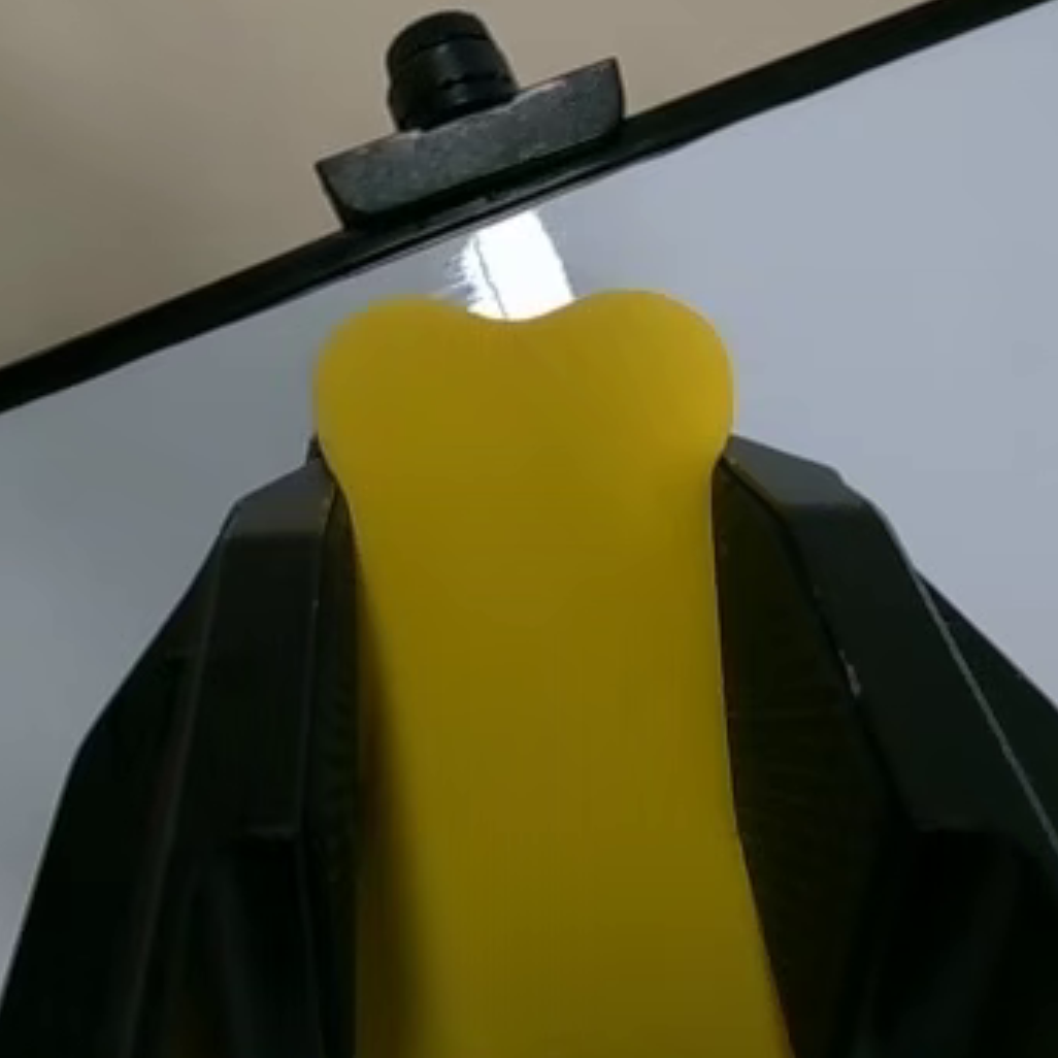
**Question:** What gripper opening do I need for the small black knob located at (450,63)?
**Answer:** About 0.011 metres, judging by the image.

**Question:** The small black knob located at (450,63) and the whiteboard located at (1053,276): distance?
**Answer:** Roughly 0.059 metres in a straight line.

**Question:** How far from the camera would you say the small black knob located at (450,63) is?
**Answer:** Close to 0.115 metres.

